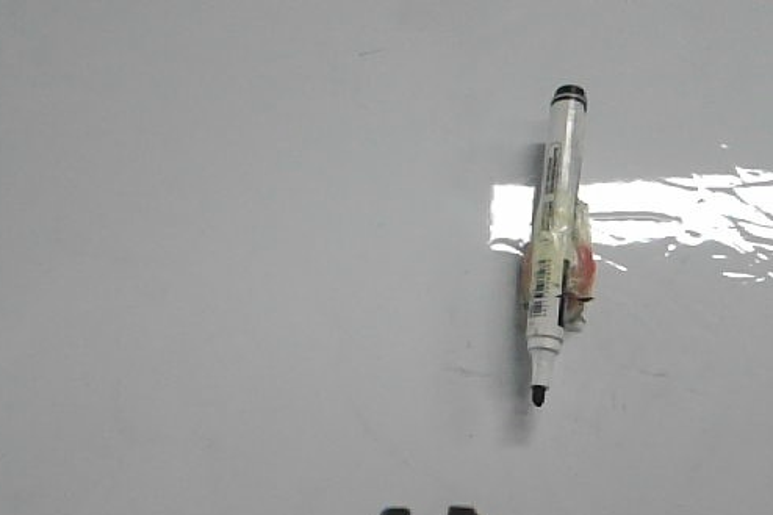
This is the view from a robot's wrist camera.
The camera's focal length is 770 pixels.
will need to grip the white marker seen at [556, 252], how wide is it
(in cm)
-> 1.6 centimeters
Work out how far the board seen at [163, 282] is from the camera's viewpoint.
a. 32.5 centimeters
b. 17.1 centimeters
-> a. 32.5 centimeters
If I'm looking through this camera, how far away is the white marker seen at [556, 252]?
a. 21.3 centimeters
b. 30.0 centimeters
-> b. 30.0 centimeters
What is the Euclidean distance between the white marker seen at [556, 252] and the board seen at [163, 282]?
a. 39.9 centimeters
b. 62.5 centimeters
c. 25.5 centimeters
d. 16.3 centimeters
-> d. 16.3 centimeters
